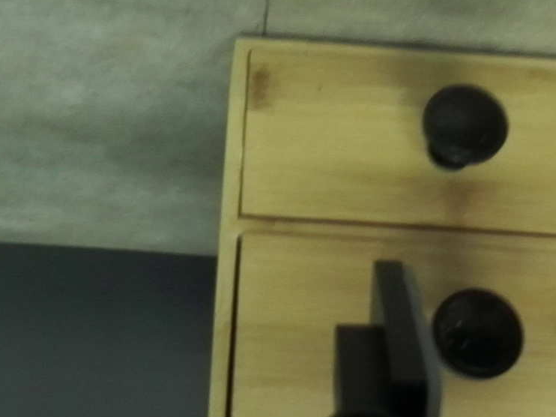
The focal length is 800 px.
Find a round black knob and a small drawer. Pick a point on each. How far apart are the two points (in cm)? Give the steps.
Round black knob: at (465, 121), depth ≈ 28.0 cm
Small drawer: at (340, 166), depth ≈ 29.4 cm
Difference in the image plane ≈ 4.5 cm
Depth difference = 29.4 − 28.0 = 1.4 cm
Total distance = √(difference in the image plane² + depth difference²) = √(4.5² + 1.4²) = 4.7 cm
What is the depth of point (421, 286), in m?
0.277
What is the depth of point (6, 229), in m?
0.556
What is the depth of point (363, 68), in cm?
30.9
